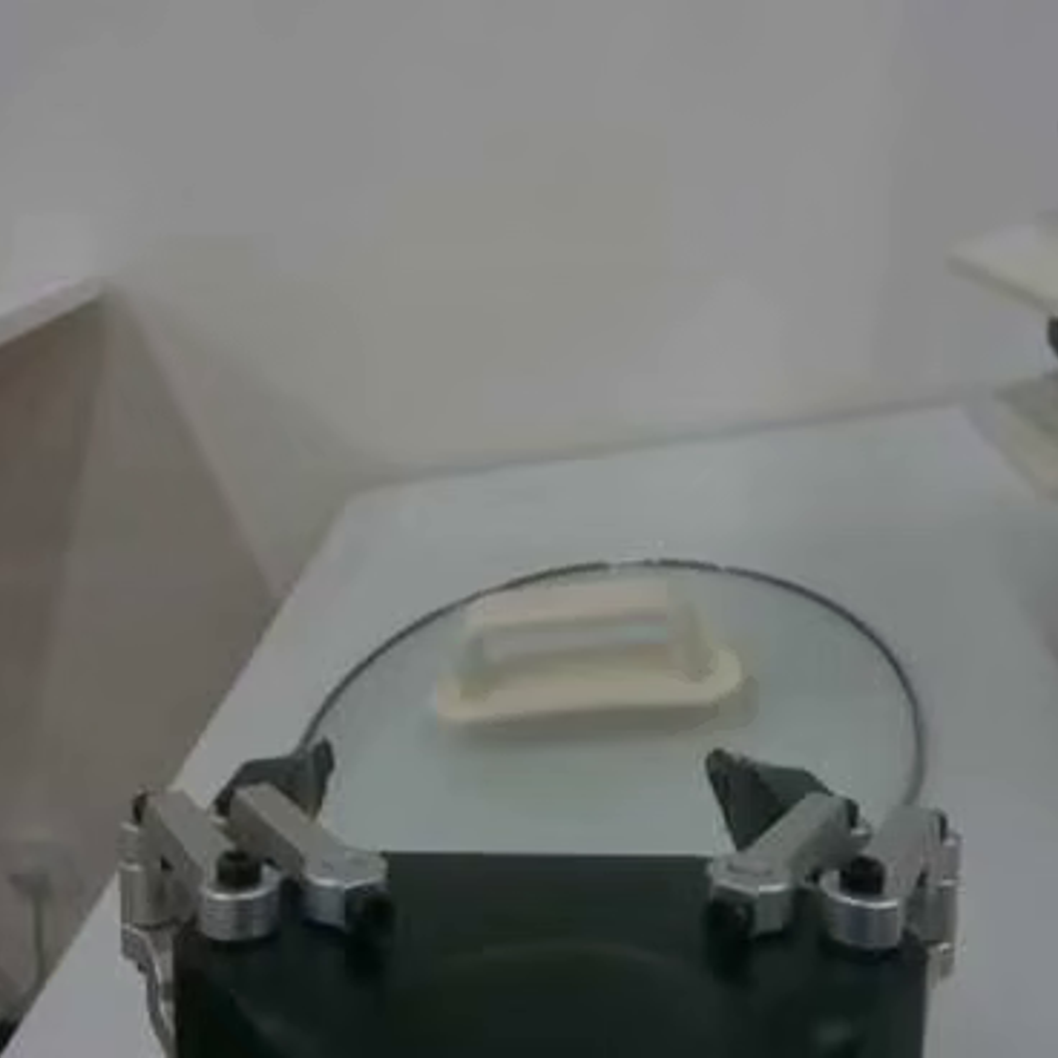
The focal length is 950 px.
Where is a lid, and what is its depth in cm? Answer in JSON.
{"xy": [562, 783], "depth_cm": 41.0}
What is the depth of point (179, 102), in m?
0.673
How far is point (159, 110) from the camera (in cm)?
67.8
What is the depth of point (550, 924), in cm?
14.7
